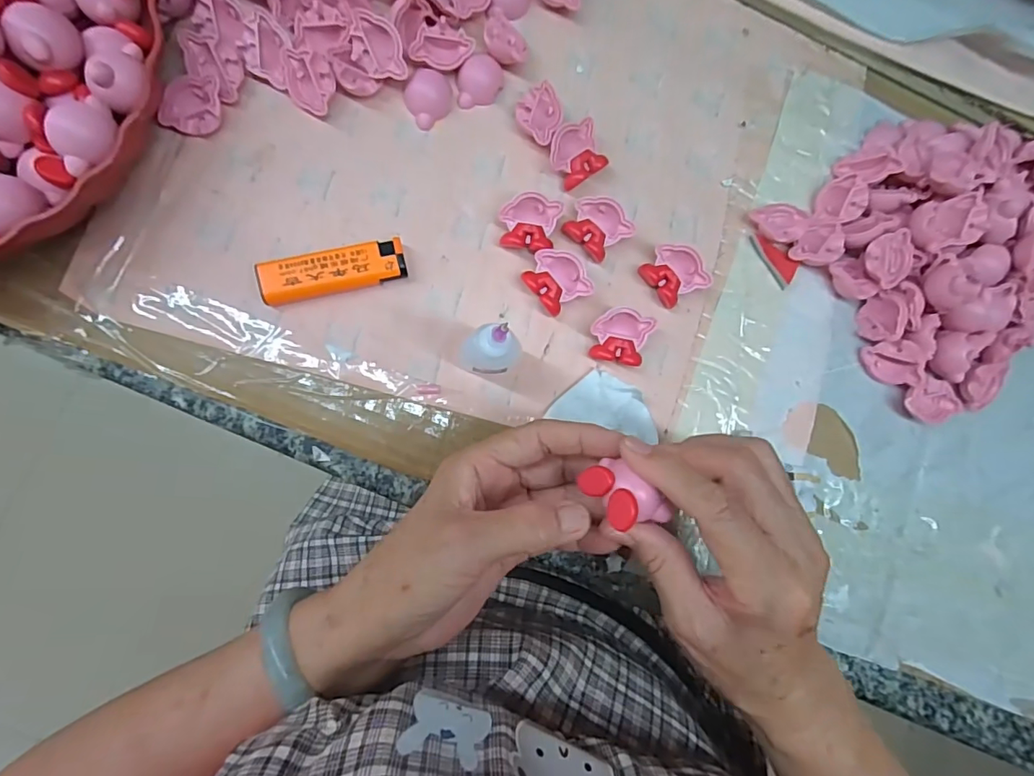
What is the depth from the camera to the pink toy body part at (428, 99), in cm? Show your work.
Edges: (426, 68), (426, 131)
Physical span across the view ≈ 3.8 cm
Span in pixels = 131 - 68 = 63 px
Focal length ≈ 510 px
Distance = focal length · physical span / span in pixels = 510 · 3.8 / 63 = 30.8 cm
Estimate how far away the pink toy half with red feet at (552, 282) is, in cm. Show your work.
Edges: (537, 251), (574, 298)
Physical span across the view ≈ 3.6 cm
Span in pixels = √((574 - 537)² + (298 - 251)²) = 60 px
Distance = focal length · physical span / span in pixels = 510 · 3.6 / 60 = 30.6 cm
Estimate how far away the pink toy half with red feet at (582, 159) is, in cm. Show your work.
Edges: (564, 123), (586, 179)
Physical span across the view ≈ 3.7 cm
Span in pixels = √((586 - 564)² + (179 - 123)²) = 60 px
Distance = focal length · physical span / span in pixels = 510 · 3.7 / 60 = 31.4 cm
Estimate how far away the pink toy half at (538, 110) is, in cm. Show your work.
Edges: (523, 94), (558, 129)
Physical span across the view ≈ 3.0 cm
Span in pixels = √((558 - 523)² + (129 - 94)²) = 49 px
Distance = focal length · physical span / span in pixels = 510 · 3.0 / 49 = 31.2 cm
